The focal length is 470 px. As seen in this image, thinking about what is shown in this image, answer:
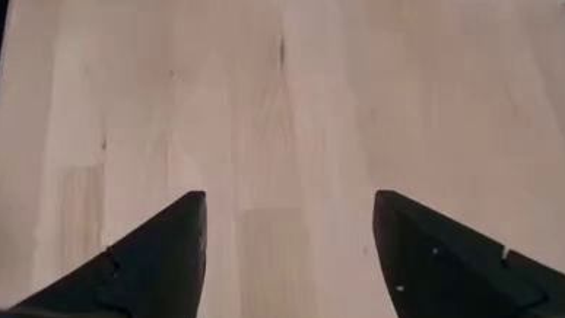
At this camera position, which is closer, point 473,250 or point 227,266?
point 473,250

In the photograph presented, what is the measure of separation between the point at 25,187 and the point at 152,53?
0.139 m

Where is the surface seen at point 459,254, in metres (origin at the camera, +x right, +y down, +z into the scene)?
(0.027, 0.015, 0.076)

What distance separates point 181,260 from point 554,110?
1.152 ft

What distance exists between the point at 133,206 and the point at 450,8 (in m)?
0.291

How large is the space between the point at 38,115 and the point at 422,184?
0.290 m

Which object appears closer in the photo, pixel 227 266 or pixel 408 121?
pixel 227 266

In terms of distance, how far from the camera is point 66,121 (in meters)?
0.353

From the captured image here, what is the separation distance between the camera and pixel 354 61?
368mm

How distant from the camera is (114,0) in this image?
391mm

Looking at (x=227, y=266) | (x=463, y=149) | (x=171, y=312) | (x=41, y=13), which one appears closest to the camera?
(x=171, y=312)

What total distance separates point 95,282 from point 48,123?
0.330m

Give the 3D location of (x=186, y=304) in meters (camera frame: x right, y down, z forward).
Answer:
(-0.017, 0.026, 0.085)

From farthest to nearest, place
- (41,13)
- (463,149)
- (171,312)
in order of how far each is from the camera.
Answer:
(41,13), (463,149), (171,312)

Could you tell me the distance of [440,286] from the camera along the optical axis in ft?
0.266

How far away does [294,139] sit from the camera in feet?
1.136

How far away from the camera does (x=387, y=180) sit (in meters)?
0.336

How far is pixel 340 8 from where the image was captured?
15.19 inches

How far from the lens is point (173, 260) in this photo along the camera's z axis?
75 mm

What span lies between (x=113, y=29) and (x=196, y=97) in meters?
0.098

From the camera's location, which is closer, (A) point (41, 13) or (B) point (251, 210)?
(B) point (251, 210)

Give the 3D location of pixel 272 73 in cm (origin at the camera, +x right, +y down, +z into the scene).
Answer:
(-0.9, -6.6, 36.5)

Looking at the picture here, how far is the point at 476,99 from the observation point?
0.357 metres
